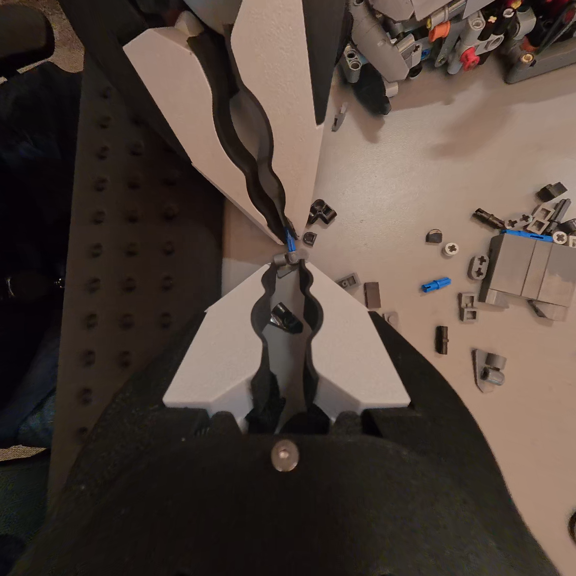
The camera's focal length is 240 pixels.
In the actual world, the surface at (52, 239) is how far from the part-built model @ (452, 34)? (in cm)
~39.2 cm.

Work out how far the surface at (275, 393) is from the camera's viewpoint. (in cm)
~14.7 cm.

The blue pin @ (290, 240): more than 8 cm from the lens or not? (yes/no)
Yes.

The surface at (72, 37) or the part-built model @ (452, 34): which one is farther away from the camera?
The surface at (72, 37).

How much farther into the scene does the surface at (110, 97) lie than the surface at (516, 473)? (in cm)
~3.0 cm.

